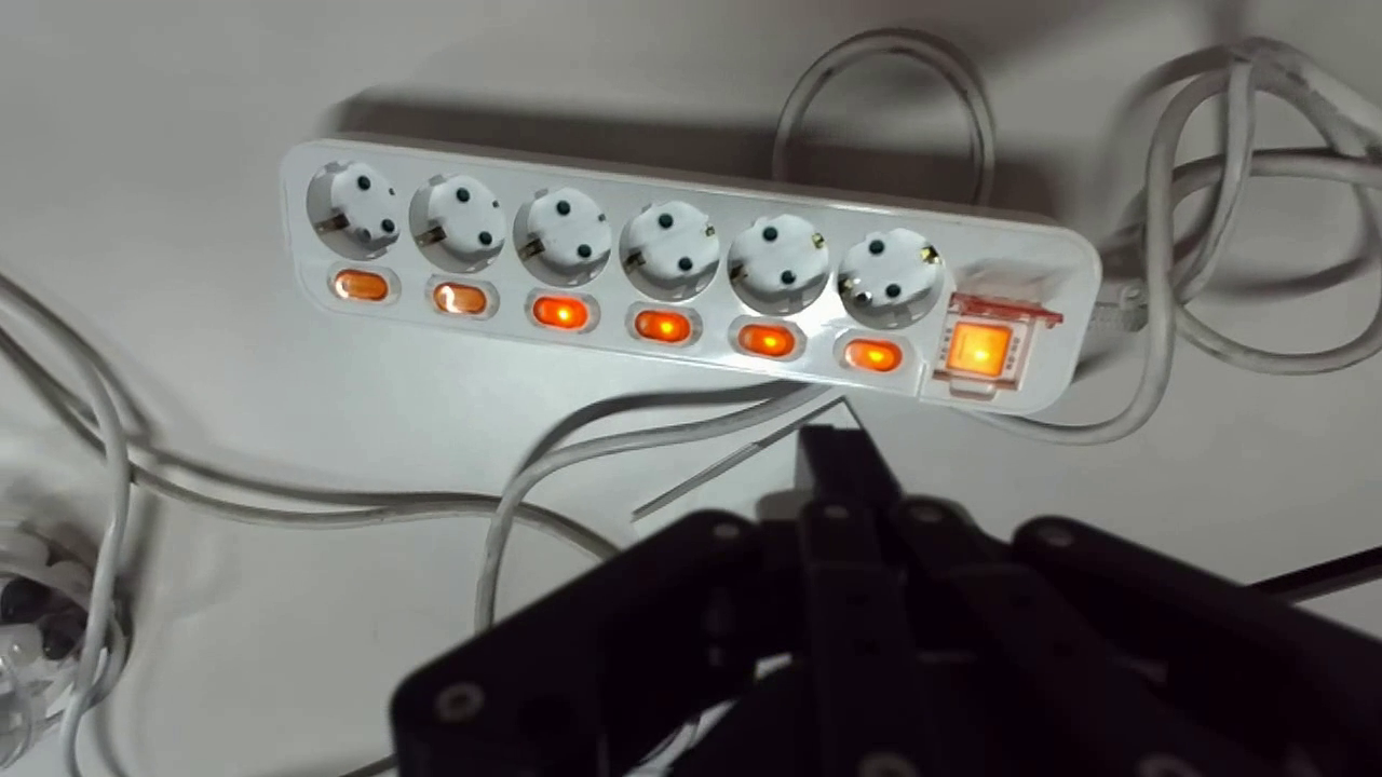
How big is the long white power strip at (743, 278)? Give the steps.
Real span ≈ 31.3 cm
Edges: (284, 217), (1087, 324)
Span in pixels = √((1087 - 284)² + (324 - 217)²) = 810 px
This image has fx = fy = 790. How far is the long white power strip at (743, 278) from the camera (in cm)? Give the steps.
Depth = focal length · real span / span in pixels = 790 · 31.3 / 810 = 30.5 cm
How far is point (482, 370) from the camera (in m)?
0.382
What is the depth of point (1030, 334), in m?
0.298
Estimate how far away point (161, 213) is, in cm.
35.9
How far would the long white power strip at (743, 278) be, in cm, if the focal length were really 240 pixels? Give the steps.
Depth = focal length · real span / span in pixels = 240 · 31.3 / 810 = 9.3 cm
